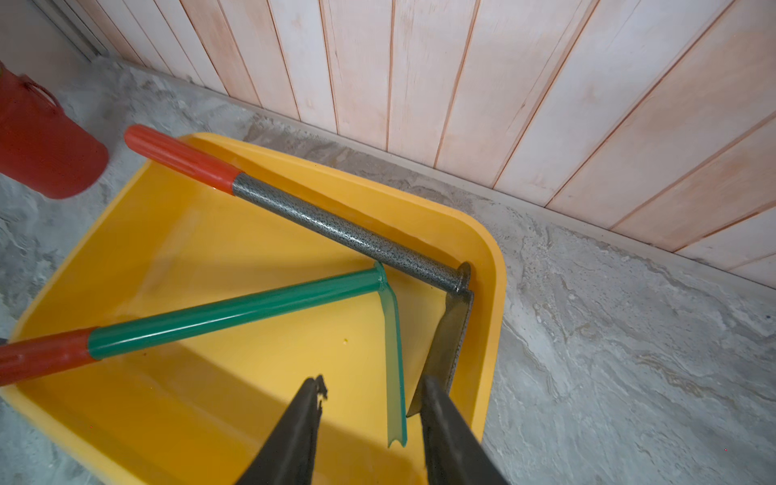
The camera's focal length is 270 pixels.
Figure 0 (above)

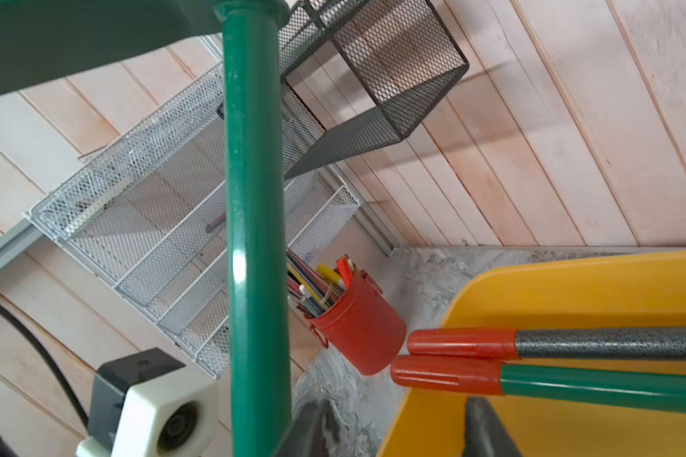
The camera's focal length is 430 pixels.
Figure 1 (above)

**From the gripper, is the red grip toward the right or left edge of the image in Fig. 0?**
left

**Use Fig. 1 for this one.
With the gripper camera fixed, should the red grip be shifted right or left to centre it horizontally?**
left

